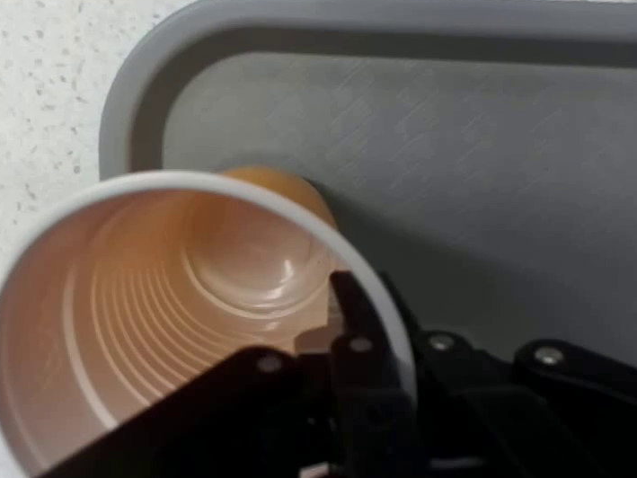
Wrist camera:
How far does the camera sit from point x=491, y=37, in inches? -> approximately 8.9 inches
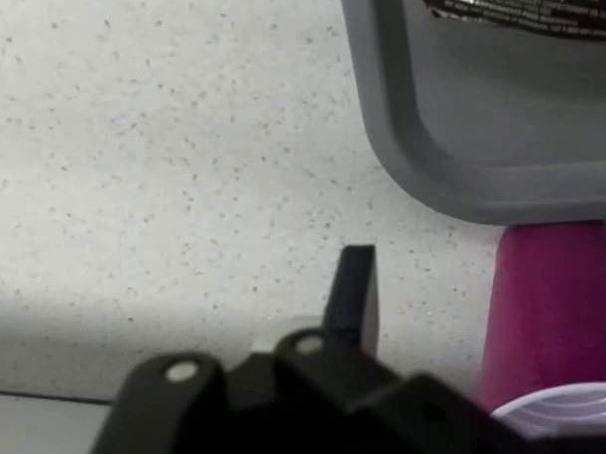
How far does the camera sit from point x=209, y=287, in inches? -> approximately 15.0 inches
